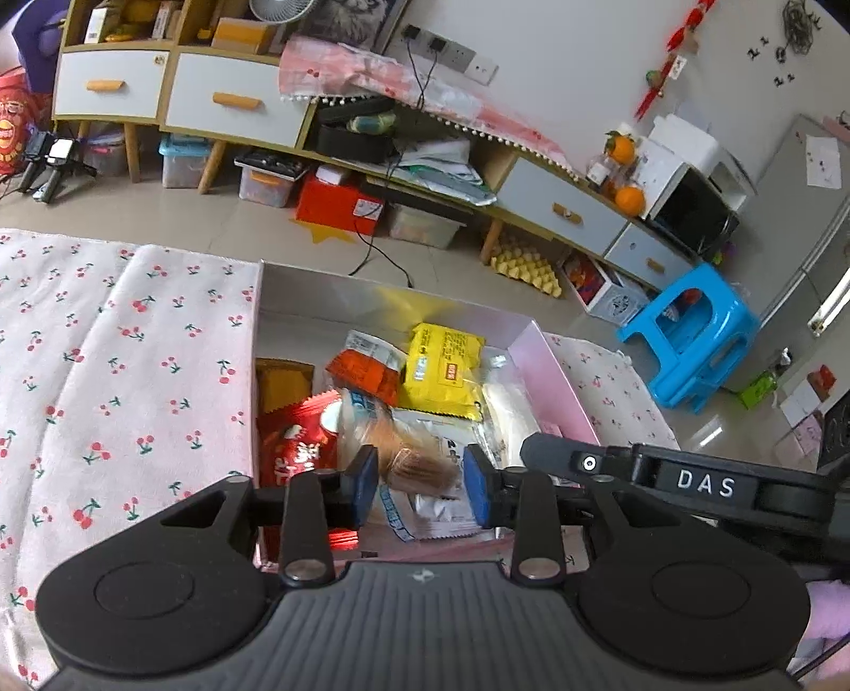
The yellow packet has a width of 2.0 in.
Between the long low cabinet and the pink-sided box, the more distant from the lens is the long low cabinet.
The 3D distance between the long low cabinet seen at column 239, row 106 and the cherry-print cloth seen at column 117, row 372 comes to 32.6 in.
